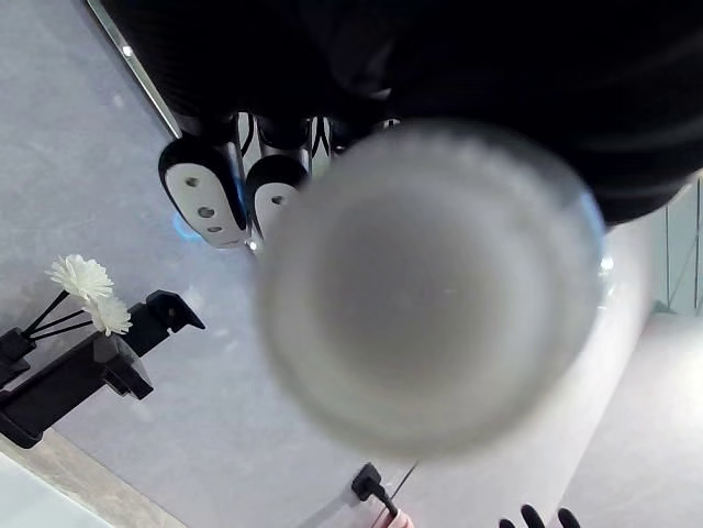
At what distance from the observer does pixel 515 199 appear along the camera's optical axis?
6.8 centimetres

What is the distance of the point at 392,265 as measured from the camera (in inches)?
3.22

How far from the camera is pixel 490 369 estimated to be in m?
0.076

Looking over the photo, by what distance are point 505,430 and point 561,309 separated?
0.032 meters

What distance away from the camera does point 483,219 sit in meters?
0.073

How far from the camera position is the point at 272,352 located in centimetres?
10.6

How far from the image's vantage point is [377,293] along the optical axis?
84mm

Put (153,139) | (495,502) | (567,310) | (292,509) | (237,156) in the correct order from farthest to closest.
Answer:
1. (495,502)
2. (292,509)
3. (153,139)
4. (237,156)
5. (567,310)

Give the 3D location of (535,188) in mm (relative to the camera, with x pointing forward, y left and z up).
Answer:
(65, -35, 16)

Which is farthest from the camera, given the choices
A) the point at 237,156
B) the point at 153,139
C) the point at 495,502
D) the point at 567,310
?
the point at 495,502

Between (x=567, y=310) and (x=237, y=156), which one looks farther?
(x=237, y=156)

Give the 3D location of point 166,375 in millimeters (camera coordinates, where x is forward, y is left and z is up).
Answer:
(478, 279, -149)

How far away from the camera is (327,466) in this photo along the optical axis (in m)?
0.648

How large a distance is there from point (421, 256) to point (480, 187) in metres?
0.020

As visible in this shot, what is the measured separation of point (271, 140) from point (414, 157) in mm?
41

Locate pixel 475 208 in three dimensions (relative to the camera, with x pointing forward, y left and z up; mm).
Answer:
(72, -25, 14)

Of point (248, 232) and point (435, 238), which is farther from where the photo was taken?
point (248, 232)

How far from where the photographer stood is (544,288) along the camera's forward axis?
7.0cm

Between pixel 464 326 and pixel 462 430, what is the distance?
0.97 inches

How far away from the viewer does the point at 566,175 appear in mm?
63

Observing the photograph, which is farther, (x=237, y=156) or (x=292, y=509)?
(x=292, y=509)

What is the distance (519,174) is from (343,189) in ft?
0.128

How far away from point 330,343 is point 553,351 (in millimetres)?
54
